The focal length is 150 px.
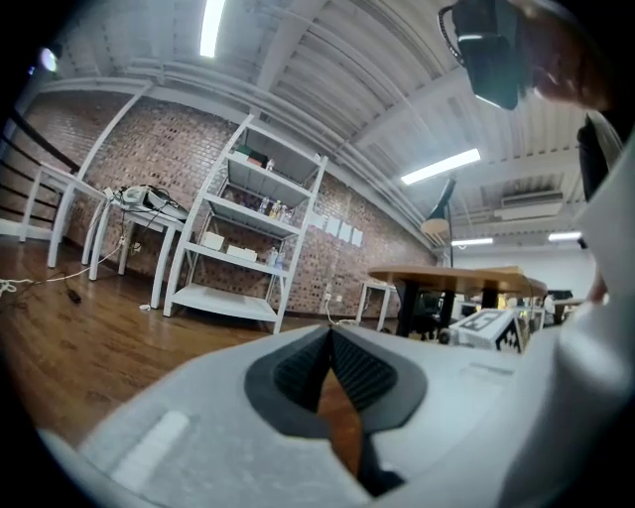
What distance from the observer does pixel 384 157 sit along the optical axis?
2.170m

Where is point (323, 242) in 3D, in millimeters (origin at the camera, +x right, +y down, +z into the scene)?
(35, -144, 2174)

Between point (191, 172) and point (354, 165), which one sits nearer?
point (191, 172)

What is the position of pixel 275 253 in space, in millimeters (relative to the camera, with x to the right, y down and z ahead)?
(-454, 11, 1434)

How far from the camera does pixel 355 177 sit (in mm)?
2564

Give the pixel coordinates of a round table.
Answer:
(455, 282)

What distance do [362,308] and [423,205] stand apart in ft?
8.755

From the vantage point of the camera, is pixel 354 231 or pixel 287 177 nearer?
pixel 287 177

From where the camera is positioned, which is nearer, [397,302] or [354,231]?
[354,231]

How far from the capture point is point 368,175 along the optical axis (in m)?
2.181

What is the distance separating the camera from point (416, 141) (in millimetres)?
1678

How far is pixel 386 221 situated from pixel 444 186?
1349 mm

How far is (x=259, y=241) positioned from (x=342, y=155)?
69.47 inches

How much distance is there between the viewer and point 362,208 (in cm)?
260.6

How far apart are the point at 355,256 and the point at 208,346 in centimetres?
223.7

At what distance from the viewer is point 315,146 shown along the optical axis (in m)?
2.150

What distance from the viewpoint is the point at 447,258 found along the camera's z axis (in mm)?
3934

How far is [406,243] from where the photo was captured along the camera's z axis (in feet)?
10.812
